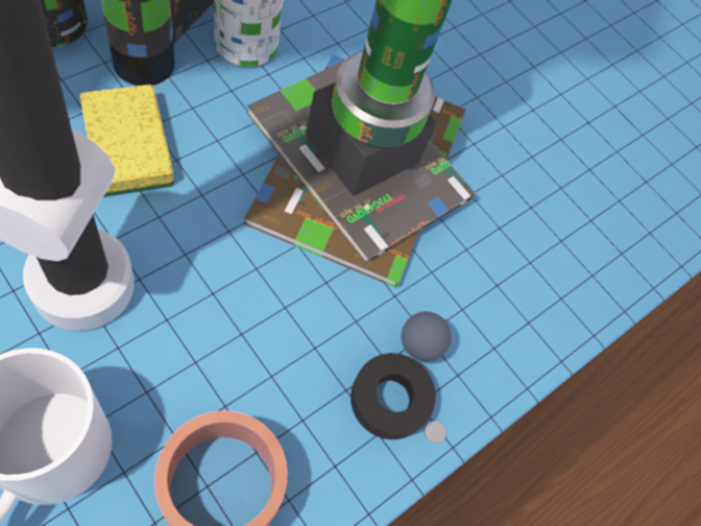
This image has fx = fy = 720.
Depth to the sponge near (129, 137), please.

In camera coordinates, the sponge near (129, 137) has a depth of 65.2 cm.

Point (289, 0) or the ball near (426, 336), farther from camera?

Between point (289, 0) and the ball near (426, 336), the object deeper in the scene is point (289, 0).

How much distance lies between the mug near (28, 432) and the ball near (426, 336), point to point?

Going straight from the mug near (28, 432) to the ball near (426, 336) covers 31.7 cm.

Please report the distance between the lens and point (533, 141).

Point (533, 141) appears at a camera distance of 76.2 cm.

Does the mug near (28, 432) appear deeper in the image than point (161, 178)? (yes/no)

no

Q: distance between the sponge near (129, 137) and point (161, 178)?

The segment joining the sponge near (129, 137) and point (161, 178) has a length of 4.9 cm.

